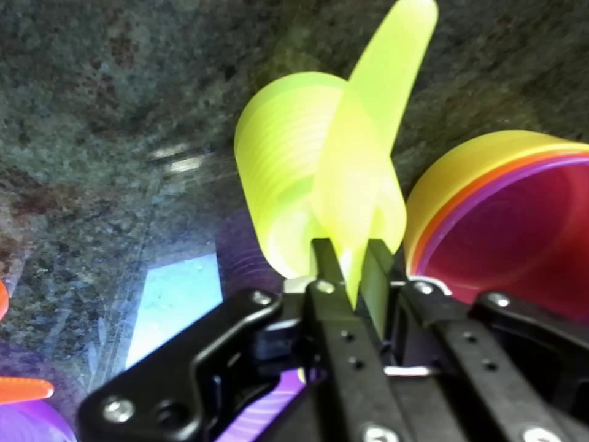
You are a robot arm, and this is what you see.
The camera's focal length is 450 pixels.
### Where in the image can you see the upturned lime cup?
column 285, row 135

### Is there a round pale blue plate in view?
No.

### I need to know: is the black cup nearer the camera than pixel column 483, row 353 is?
Black cup not found.

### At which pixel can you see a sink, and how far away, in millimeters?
Not in frame.

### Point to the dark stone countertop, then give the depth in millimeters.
column 83, row 92, 211 millimetres

